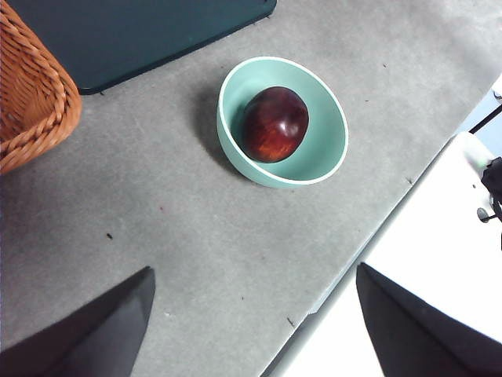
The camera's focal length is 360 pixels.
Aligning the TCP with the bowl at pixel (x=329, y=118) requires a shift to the right.
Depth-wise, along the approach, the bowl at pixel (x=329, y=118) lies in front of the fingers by 0.23 m.
